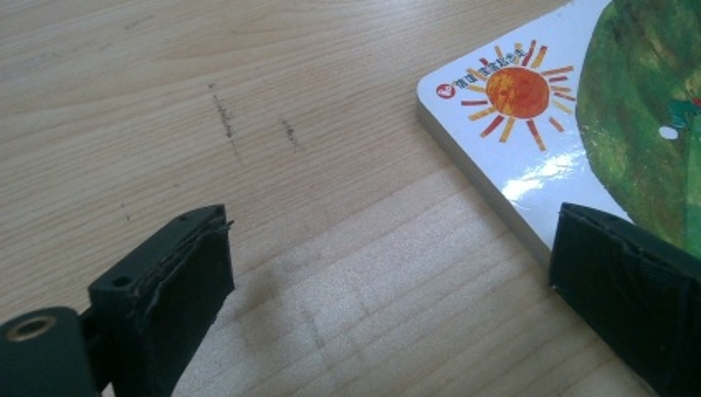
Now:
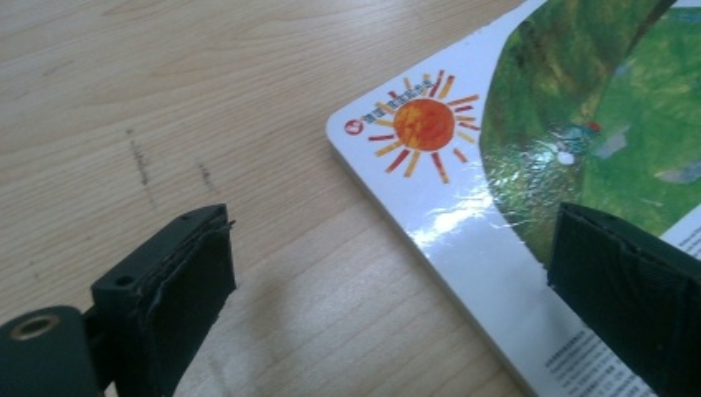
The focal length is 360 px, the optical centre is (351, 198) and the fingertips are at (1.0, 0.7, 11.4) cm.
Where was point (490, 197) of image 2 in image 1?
[589, 166]
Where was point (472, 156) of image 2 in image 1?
[568, 125]
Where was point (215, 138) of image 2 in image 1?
[298, 96]
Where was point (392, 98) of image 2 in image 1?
[484, 65]
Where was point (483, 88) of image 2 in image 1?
[578, 60]
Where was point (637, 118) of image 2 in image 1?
out of view
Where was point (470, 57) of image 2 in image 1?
[563, 28]
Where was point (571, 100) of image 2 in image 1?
[673, 75]
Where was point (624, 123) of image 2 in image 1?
out of view
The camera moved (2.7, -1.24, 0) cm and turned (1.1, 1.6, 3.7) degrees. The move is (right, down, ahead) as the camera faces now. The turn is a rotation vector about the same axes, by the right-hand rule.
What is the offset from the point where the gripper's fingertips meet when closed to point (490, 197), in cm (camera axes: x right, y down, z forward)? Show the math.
Match in image 1: (589, 166)
Lens distortion: small
Without the rotation = (589, 166) rotated by (-1.1, -1.6, -3.7) degrees = (572, 159)
Disparity in x = 572 − 490 = 82 px
Pixels from centre = 572 − 351 = 221 px
Depth = (focal length × move right − pixels from centre × move ahead) ÷ disparity = (360 × 2.7 − 221 × 0) ÷ 82 = (972 − 0) ÷ 82 = 972 ÷ 82 = 11.9 cm
Right of the camera = (x − centre x) × depth ÷ focal length = (490 − 351) × 11.9 ÷ 360 = 4.6 cm
Down from the camera = (y − centre y) × depth ÷ focal length = (197 − 198) × 11.9 ÷ 360 = 0.0 cm
From the fingertips = (right, down, depth) − fingertips = (4.6, 0.0, 11.9) − (1.0, 0.7, 11.4) = (3.6, -0.7, 0.5) cm
Would the fingertips close on that exact spot? maybe
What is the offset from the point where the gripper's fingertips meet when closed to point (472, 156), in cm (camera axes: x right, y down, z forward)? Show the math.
Match in image 1: (568, 125)
Lens distortion: small
Without the rotation = (568, 125) rotated by (-1.1, -1.6, -3.7) degrees = (549, 120)
Disparity in x = 549 − 472 = 77 px
Pixels from centre = 549 − 351 = 198 px
Depth = (focal length × move right − pixels from centre × move ahead) ÷ disparity = (360 × 2.7 − 198 × 0) ÷ 77 = (972 − 0) ÷ 77 = 972 ÷ 77 = 12.6 cm
Right of the camera = (x − centre x) × depth ÷ focal length = (472 − 351) × 12.6 ÷ 360 = 4.2 cm
Down from the camera = (y − centre y) × depth ÷ focal length = (156 − 198) × 12.6 ÷ 360 = -1.5 cm
From the fingertips = (right, down, depth) − fingertips = (4.2, -1.5, 12.6) − (1.0, 0.7, 11.4) = (3.2, -2.2, 1.2) cm
Would the fingertips close on that exact spot? no
